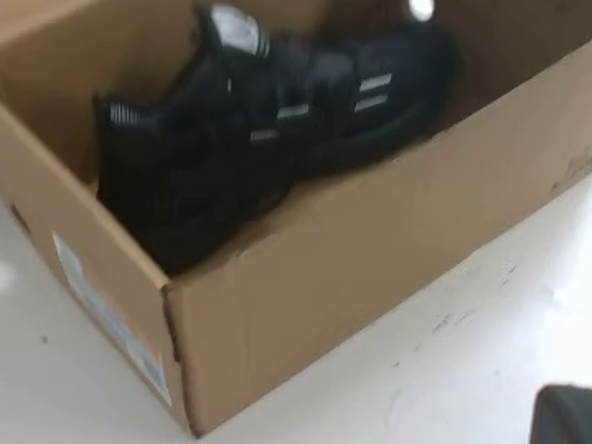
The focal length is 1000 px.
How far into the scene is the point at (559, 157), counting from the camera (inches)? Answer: 23.3 in
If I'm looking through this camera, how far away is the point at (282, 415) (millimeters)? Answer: 529 mm
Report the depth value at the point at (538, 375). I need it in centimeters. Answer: 54.2 cm
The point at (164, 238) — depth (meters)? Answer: 0.569 m
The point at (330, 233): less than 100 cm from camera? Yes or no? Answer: yes
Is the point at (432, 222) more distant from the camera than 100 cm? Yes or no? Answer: no
